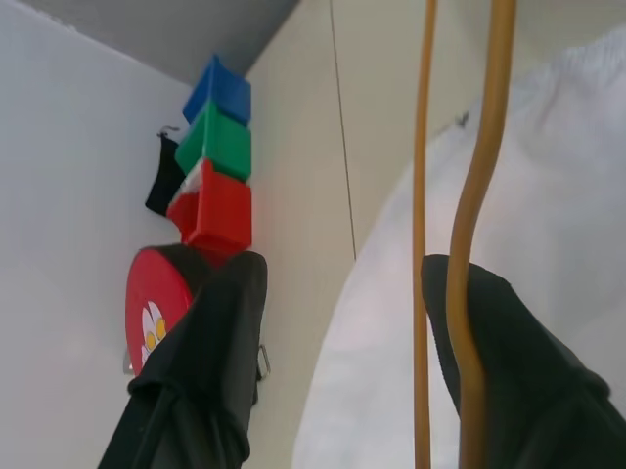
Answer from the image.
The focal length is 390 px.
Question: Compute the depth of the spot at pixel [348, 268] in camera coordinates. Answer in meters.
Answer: The depth is 0.337 meters.

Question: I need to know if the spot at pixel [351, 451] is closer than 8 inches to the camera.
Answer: No

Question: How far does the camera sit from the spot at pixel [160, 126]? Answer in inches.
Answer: The camera is 30.6 inches from the spot at pixel [160, 126].

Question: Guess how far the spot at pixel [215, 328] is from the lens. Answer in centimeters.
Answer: Somewhere near 7.0 centimeters.

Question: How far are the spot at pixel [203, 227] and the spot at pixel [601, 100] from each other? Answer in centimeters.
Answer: I get 40.6 centimeters.

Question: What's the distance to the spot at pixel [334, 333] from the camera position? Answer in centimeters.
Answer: Estimated at 31.9 centimeters.

